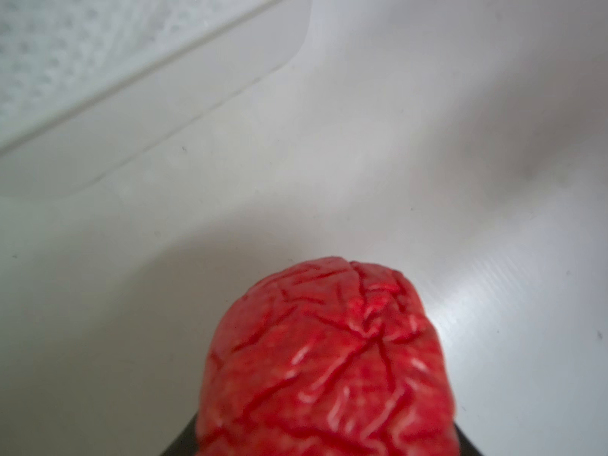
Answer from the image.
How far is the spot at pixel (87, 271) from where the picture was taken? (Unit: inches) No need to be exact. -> 6in
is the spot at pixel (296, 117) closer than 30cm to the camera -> yes
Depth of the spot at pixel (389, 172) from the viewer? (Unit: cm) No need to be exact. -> 17cm
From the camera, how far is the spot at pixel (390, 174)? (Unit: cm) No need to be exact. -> 17cm
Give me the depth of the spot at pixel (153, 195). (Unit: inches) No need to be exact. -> 6in
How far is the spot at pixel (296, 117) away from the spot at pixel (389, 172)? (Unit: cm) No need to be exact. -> 7cm
